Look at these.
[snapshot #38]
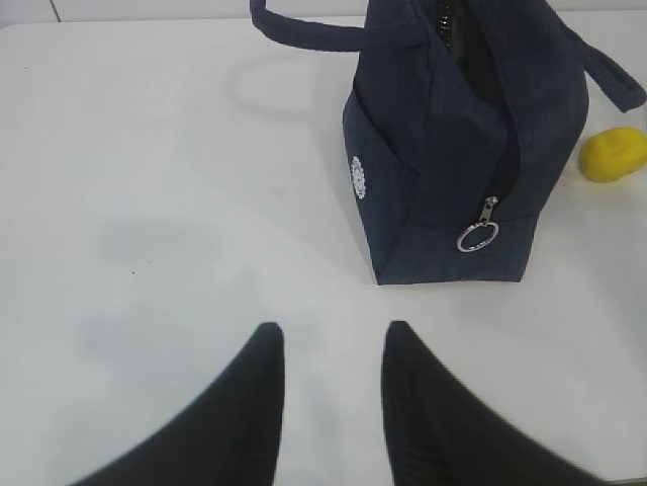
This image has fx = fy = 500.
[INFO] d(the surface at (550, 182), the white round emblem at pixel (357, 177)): 0.146m
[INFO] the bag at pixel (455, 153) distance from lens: 0.313m
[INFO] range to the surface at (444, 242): 0.367m
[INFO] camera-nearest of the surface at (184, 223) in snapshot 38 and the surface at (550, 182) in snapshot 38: the surface at (550, 182) in snapshot 38
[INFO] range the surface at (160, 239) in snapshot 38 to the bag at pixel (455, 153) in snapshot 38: 0.267m
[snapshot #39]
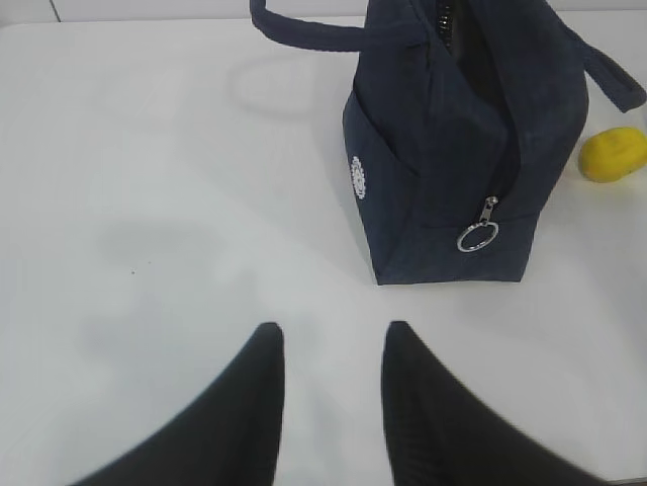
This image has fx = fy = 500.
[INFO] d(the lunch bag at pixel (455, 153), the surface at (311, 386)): 0.196m
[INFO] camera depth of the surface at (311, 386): 0.370m
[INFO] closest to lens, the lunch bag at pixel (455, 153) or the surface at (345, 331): the lunch bag at pixel (455, 153)
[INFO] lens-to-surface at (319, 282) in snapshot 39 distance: 0.420m
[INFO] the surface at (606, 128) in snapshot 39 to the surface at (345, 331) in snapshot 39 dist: 0.373m
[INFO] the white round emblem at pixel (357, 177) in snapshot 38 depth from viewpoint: 0.411m
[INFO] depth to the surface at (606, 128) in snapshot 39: 0.540m
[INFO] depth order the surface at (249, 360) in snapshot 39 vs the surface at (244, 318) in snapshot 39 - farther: the surface at (244, 318) in snapshot 39
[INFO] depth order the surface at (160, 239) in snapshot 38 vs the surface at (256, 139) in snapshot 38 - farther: the surface at (256, 139) in snapshot 38
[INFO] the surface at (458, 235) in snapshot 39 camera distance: 0.362m
